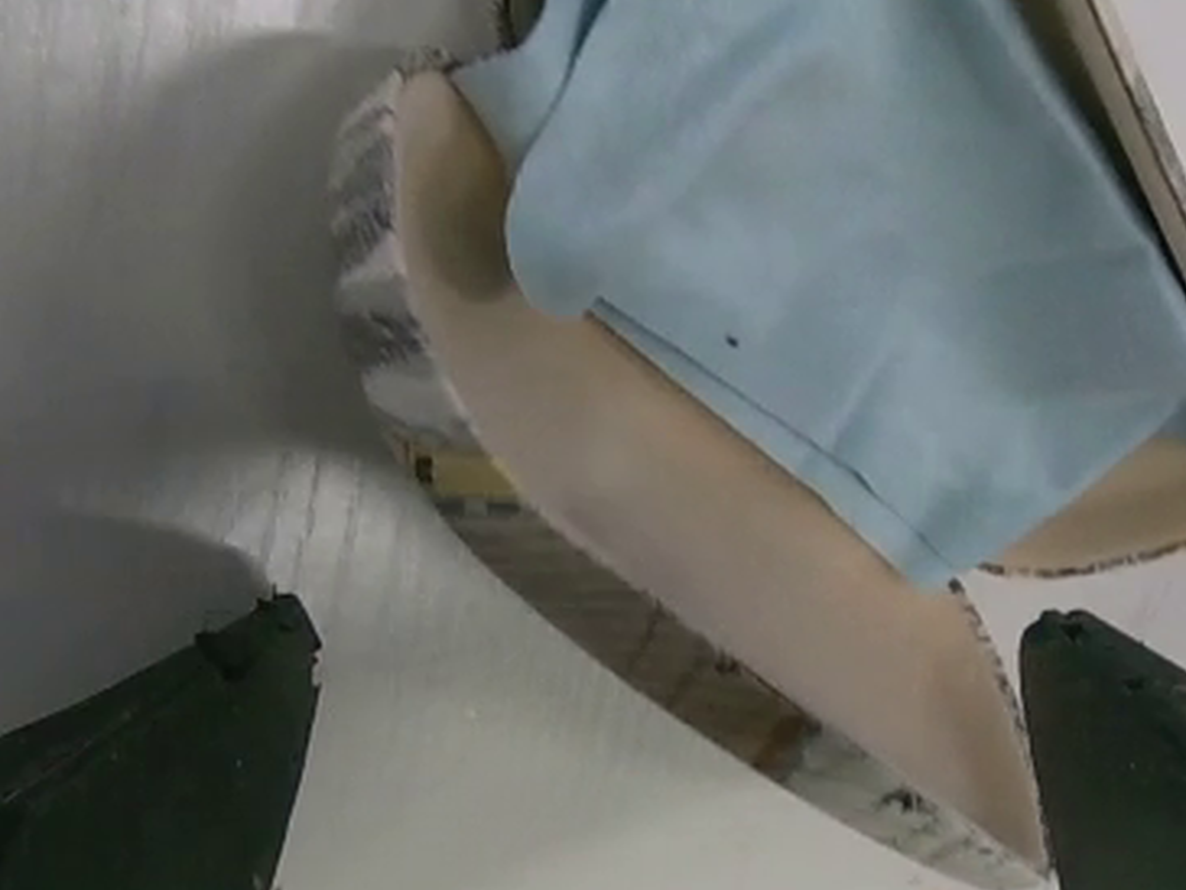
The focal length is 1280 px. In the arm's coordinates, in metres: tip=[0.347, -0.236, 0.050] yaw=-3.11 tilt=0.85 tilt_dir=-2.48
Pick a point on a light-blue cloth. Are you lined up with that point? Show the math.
Light-blue cloth: at (800, 157)
Going straight down, the gripper lands at: (672, 640)
Gap right in the picture ≈ 0.034 m
Gap up in the picture ≈ 0.050 m
Picture right, in the arm's axes = (cos(yaw), sin(yaw)) = (cos(-3.11), sin(-3.11)) = (-1.000, -0.032)
Picture up, in the arm's axes = (-sin(yaw), cos(yaw)) = (0.032, -1.000)
Move = gap right × picture right + gap up × picture up = 0.034 × (-1.000, -0.032) + 0.050 × (0.032, -1.000) = (-0.032, -0.051) m
Goal = tip + move = (0.347, -0.236) + (-0.032, -0.051) = (0.315, -0.287) m
Length of the move = √((-0.032)² + (-0.051)²) = 0.060 m
Lined up (within 0.02 m)? 0.060 ≥ 0.02, so no
